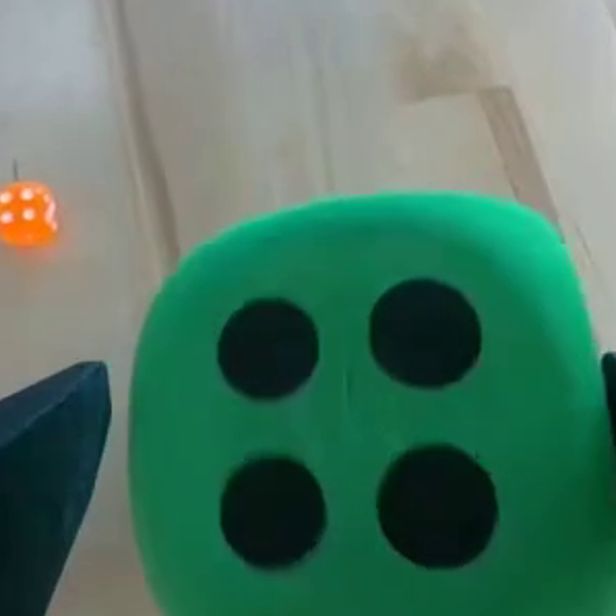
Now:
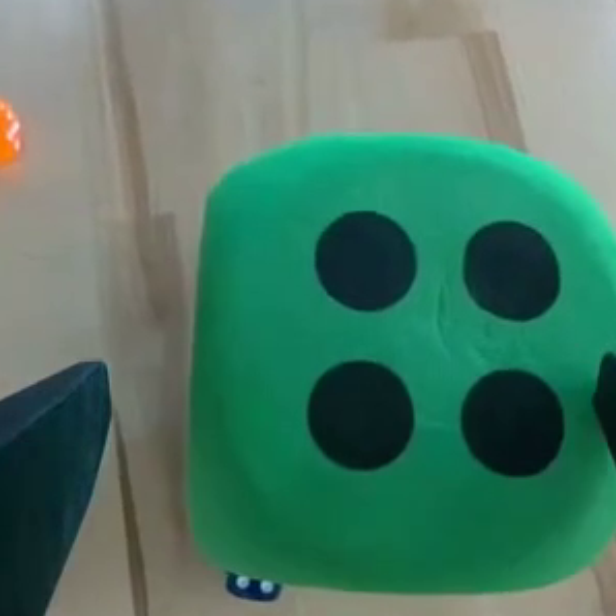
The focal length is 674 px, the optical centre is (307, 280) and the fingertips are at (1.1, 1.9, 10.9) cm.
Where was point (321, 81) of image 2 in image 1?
[344, 146]
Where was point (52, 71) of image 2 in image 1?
[84, 151]
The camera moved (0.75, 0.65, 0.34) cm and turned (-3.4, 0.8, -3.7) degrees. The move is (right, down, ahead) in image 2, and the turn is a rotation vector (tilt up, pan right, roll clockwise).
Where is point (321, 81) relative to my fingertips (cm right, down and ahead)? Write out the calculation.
In image 1: (344, 146)
Lens distortion: small
With the camera's turn undone = (344, 146) rotated by (3.4, -0.8, 3.7) degrees = (345, 106)
Disparity in y = 106 − 81 = 25 px
Pixels from centre = 106 − 280 = -174 px
Depth = (focal length × move down − pixels from centre × move ahead) / disparity = (674 × 0.65 − (-174) × 0.34) / 25 = (438.1 − (-59.16)) / 25 = 497.26 / 25 = 19.9 cm
Right of the camera = (x − centre x) × depth / focal length = (321 − 307) × 19.9 / 674 = 0.4 cm
Down from the camera = (y − centre y) × depth / focal length = (81 − 280) × 19.9 / 674 = -5.9 cm
From the fingertips = (right, down, depth) − fingertips = (0.4, -5.9, 19.9) − (1.1, 1.9, 10.9) = (-0.7, -7.8, 9.0) cm
Between the fingers? no
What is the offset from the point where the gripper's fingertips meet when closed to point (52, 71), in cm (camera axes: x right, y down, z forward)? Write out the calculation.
In image 1: (84, 151)
Lens distortion: small
With the camera's turn undone = (84, 151) rotated by (3.4, -0.8, 3.7) degrees = (81, 94)
Disparity in x = 81 − 52 = 29 px
Pixels from centre = 81 − 307 = -226 px
Depth = (focal length × move right − pixels from centre × move ahead) / disparity = (674 × 0.75 − (-226) × 0.34) / 29 = (505.5 − (-76.84)) / 29 = 582.34 / 29 = 20.1 cm
Right of the camera = (x − centre x) × depth / focal length = (52 − 307) × 20.1 / 674 = -7.6 cm
Down from the camera = (y − centre y) × depth / focal length = (71 − 280) × 20.1 / 674 = -6.2 cm
From the fingertips = (right, down, depth) − fingertips = (-7.6, -6.2, 20.1) − (1.1, 1.9, 10.9) = (-8.7, -8.1, 9.2) cm
Between the fingers? no
